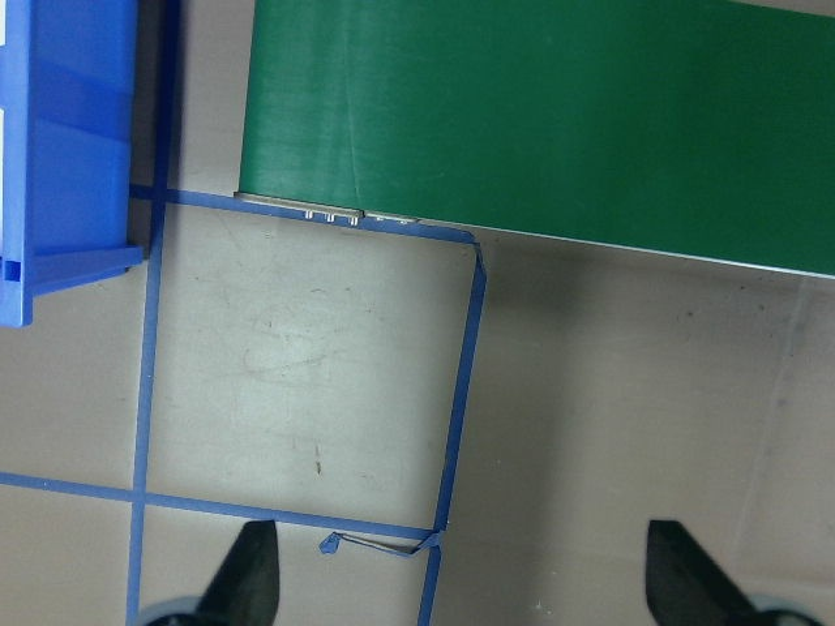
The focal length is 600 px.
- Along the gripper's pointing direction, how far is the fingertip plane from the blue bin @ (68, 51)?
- 19.8 centimetres
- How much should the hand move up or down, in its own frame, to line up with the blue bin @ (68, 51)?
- 18.4 centimetres up
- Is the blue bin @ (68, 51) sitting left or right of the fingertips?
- Left
